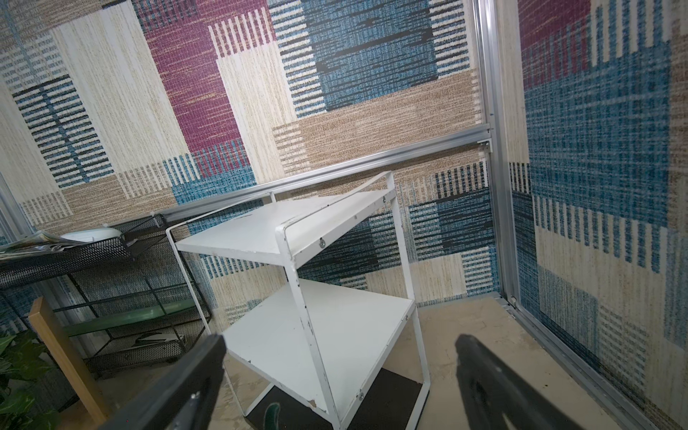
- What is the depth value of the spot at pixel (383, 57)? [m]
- 0.529m.
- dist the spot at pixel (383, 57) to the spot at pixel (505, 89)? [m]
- 0.260m.
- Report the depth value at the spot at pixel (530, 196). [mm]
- 499mm.
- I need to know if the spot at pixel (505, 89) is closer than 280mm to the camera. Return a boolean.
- False
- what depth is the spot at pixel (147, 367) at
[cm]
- 69.3cm.
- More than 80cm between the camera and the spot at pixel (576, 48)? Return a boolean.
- False
